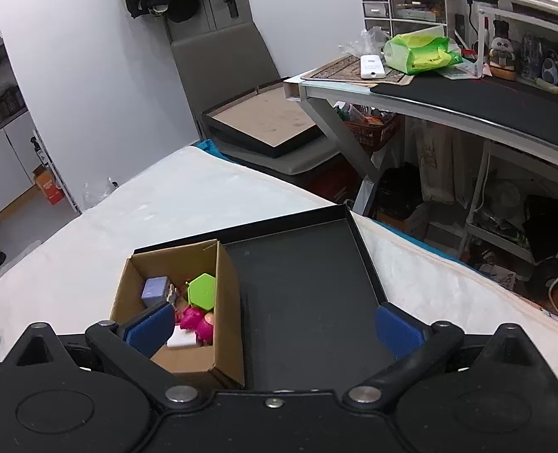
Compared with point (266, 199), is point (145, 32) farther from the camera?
yes

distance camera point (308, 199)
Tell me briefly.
The depth is 23.5 in.

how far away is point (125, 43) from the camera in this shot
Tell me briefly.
Roughly 51.9 in.

